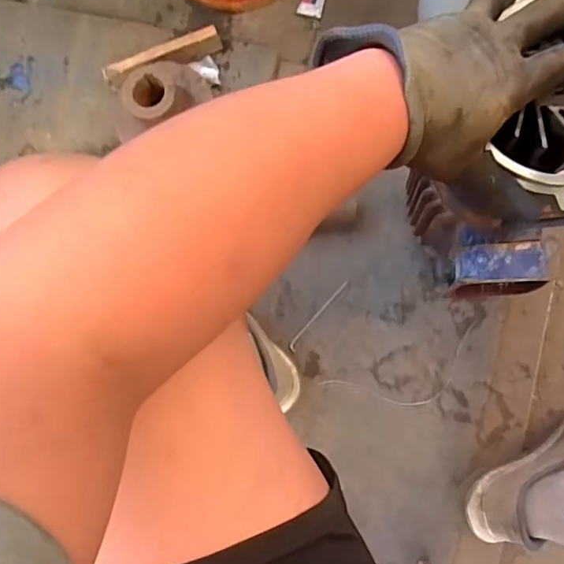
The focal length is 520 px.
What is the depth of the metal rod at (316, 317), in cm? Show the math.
Edges: (345, 281), (289, 351)
Physical span ≈ 13.9 cm
Apparent span = √((345 − 289)² + (351 − 281)²) = 90 px
Depth = focal length × physical span ÷ apparent span = 520 × 13.9 ÷ 90 = 80.3 cm
